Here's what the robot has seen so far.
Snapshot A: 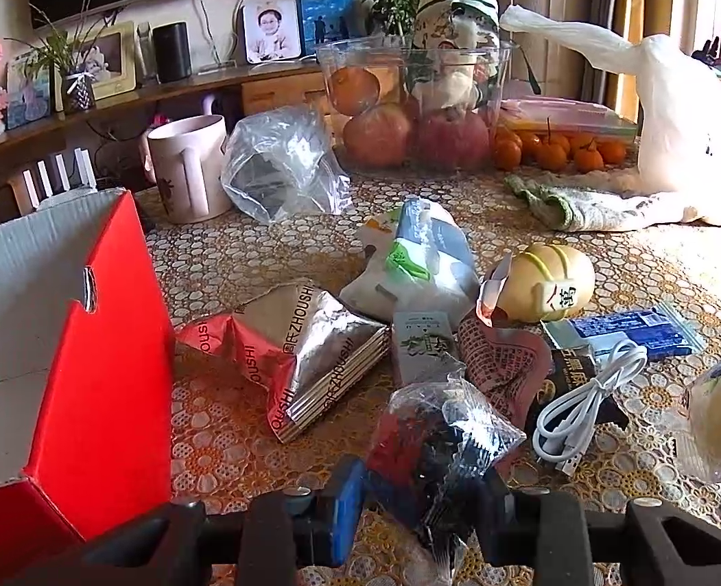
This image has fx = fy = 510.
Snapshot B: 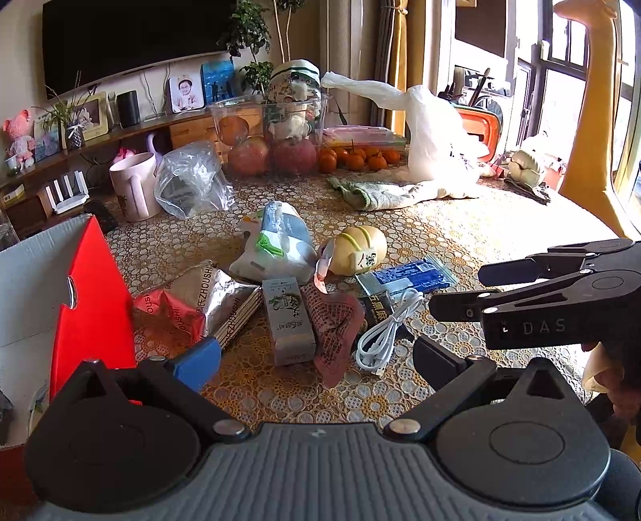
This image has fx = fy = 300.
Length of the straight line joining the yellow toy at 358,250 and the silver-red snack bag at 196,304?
About 15.3 centimetres.
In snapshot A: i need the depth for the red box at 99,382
Maybe 17.7 centimetres.
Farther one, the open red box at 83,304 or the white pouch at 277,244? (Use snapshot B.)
I'd go with the white pouch.
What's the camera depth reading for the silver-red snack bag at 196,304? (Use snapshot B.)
Somewhere near 23.4 centimetres.
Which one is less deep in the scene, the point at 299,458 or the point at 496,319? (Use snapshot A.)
The point at 299,458, I think.
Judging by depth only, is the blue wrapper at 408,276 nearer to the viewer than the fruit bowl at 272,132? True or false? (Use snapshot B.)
True.
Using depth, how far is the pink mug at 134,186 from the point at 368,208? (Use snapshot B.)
That's roughly 34.1 centimetres.
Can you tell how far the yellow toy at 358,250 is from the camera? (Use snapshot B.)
Depth: 28.1 centimetres.
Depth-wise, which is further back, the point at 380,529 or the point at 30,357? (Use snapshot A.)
The point at 30,357 is more distant.
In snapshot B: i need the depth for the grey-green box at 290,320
It's about 22.3 centimetres away.
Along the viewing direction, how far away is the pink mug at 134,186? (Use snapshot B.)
It's about 35.9 centimetres away.
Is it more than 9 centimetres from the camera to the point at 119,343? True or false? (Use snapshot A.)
True.
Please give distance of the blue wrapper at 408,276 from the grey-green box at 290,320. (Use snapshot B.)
The distance is about 13.3 centimetres.
